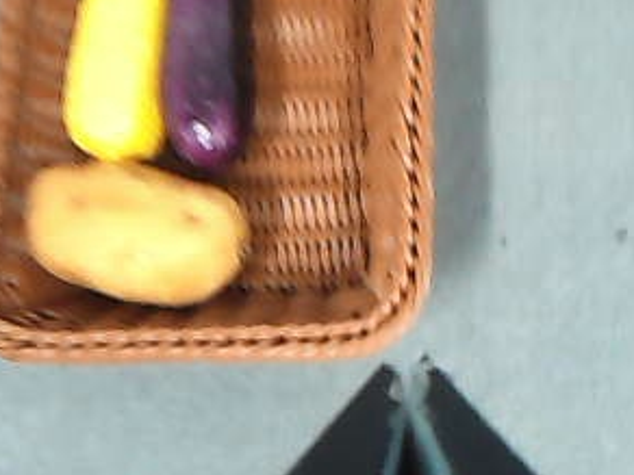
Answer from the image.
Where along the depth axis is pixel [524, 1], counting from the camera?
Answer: Approx. 45.6 cm.
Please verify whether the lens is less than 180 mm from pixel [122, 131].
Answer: Nope.
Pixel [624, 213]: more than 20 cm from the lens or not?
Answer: Yep.
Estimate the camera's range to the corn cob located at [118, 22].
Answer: Approx. 43.7 cm.
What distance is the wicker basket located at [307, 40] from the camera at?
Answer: Approx. 46.7 cm.
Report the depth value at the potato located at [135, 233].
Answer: Approx. 39.8 cm.
